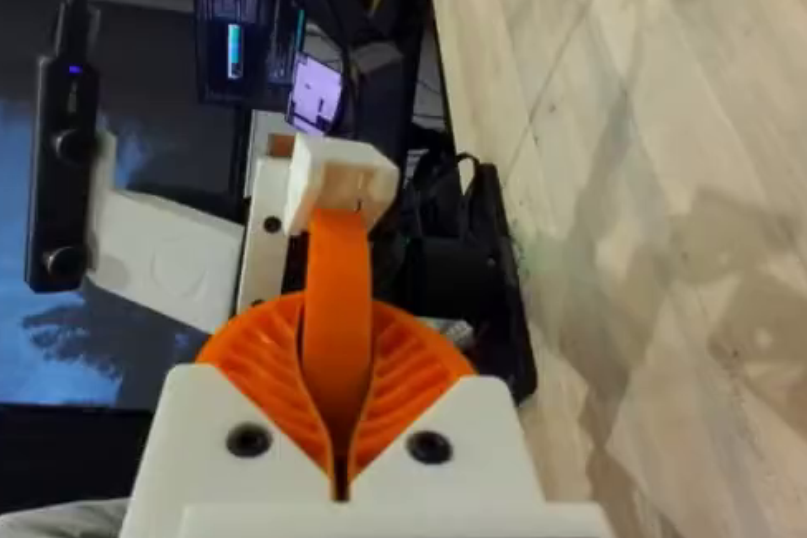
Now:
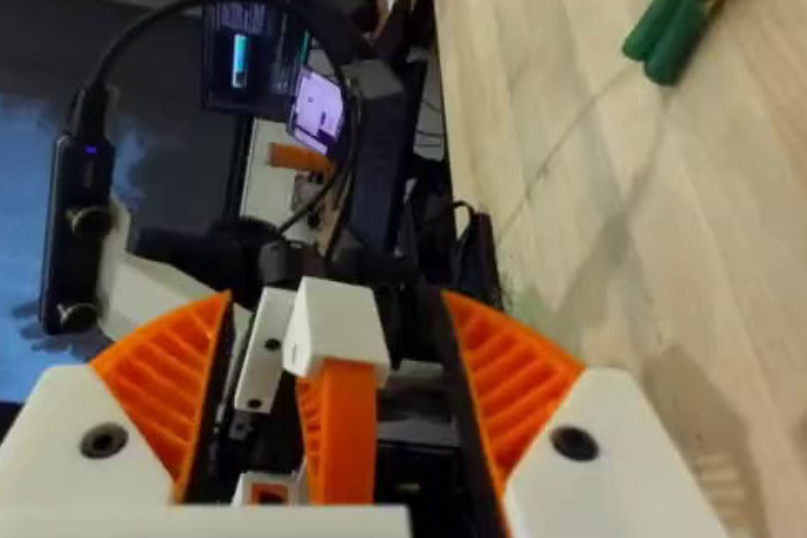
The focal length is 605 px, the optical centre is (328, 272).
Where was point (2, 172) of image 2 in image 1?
[2, 177]
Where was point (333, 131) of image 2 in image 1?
[331, 116]
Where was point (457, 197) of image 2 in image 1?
[460, 151]
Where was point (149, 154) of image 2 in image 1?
[151, 158]
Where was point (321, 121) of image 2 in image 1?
[319, 108]
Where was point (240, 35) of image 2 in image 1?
[234, 25]
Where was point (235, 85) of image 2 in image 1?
[231, 76]
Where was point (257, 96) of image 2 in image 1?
[253, 88]
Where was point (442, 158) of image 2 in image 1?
[443, 128]
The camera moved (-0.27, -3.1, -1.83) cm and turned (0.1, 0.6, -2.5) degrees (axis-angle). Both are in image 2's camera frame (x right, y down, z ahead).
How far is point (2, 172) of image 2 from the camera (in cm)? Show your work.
In image 1: (2, 177)
Lens distortion: small
Without the rotation = (2, 177) rotated by (-0.1, -0.6, 2.5) degrees = (-2, 163)
Shift in y = 163 - 172 = -9 px, too small to triangulate
Estimated depth ≈ 216.1 cm
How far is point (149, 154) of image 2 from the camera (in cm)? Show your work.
In image 1: (151, 158)
Lens distortion: small
Without the rotation = (151, 158) rotated by (-0.1, -0.6, 2.5) degrees = (149, 151)
Shift in y = 151 - 154 = -3 px, too small to triangulate
Estimated depth ≈ 226.5 cm
